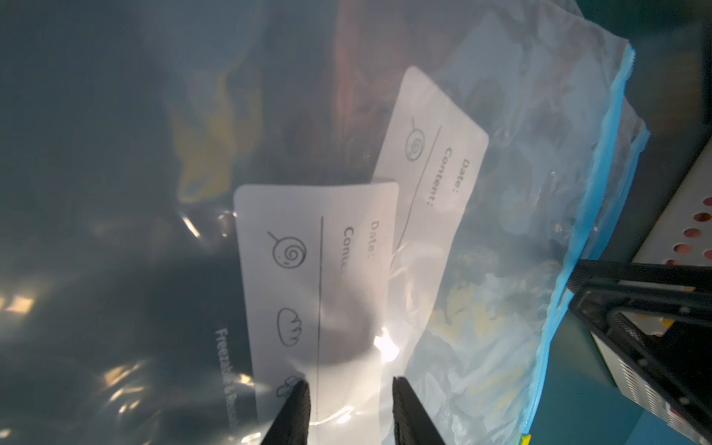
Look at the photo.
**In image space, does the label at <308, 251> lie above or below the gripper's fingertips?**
In the shot, the label at <308, 251> is above the gripper's fingertips.

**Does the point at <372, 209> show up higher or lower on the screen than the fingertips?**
The point at <372, 209> is higher in the photo.

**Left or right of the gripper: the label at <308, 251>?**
Left, that's it.

